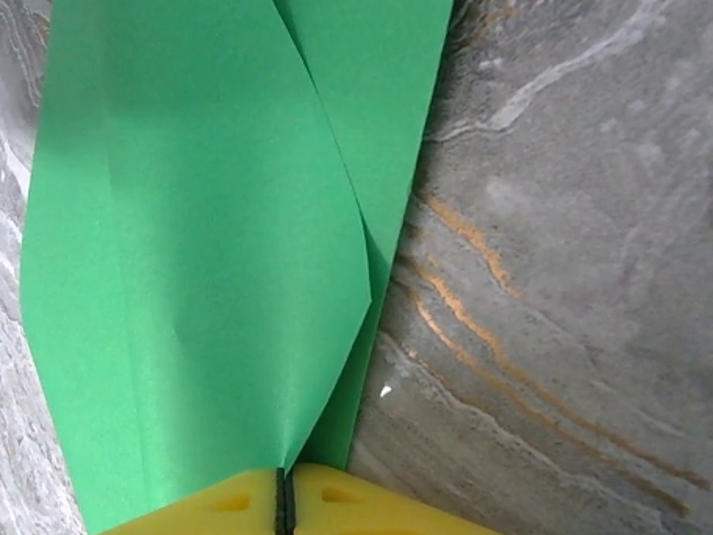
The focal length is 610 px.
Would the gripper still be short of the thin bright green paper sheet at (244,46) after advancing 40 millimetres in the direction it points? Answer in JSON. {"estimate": false}
